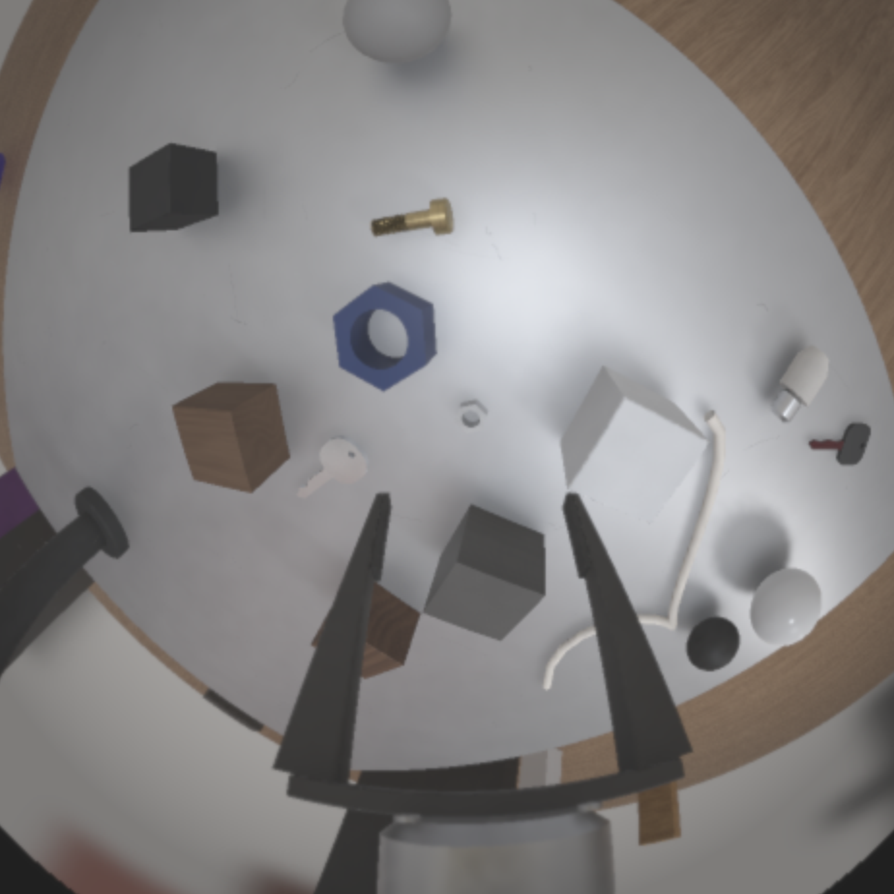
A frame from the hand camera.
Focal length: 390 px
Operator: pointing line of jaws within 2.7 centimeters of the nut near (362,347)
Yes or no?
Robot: no
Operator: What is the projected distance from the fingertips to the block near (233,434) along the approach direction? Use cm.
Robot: 3.0
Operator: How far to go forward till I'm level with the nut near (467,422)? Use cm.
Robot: 4.9
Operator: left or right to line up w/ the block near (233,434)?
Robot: left
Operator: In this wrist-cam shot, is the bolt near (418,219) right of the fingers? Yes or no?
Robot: no
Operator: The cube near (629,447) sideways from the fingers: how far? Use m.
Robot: right by 0.054
